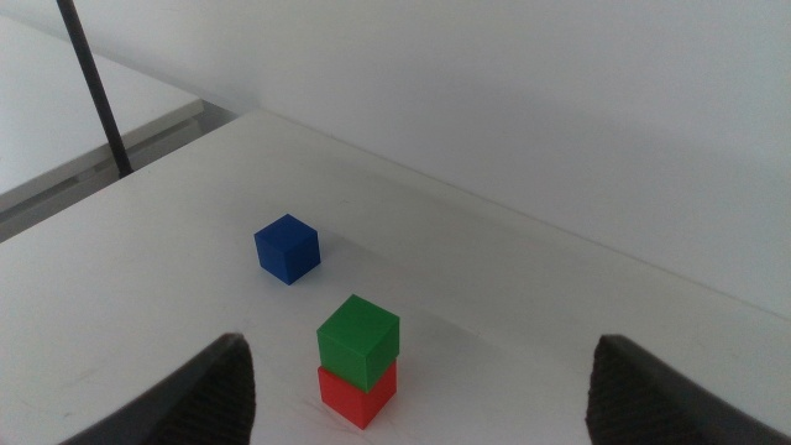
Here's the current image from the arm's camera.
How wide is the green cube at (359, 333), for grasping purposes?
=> roughly 6.8cm
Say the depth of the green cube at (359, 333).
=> roughly 44.8cm
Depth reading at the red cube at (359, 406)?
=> roughly 48.1cm
